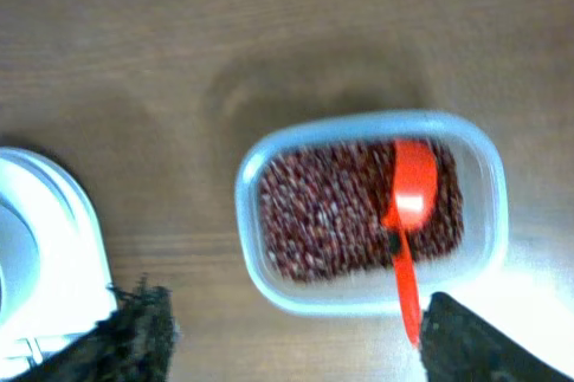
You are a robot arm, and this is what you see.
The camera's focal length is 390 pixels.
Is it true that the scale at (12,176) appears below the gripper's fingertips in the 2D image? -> Nope.
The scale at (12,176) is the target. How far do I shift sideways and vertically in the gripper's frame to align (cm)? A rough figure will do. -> 22 to the left, then 6 down
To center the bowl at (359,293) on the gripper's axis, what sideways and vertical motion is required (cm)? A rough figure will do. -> 4 to the right, then 11 down
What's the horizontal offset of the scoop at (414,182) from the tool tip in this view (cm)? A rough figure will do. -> 7 to the right
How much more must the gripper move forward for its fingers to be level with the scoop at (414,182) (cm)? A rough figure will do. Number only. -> 14
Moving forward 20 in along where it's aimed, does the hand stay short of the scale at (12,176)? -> Nope.
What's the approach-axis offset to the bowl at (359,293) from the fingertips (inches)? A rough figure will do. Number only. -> 5
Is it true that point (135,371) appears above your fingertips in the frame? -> Nope.
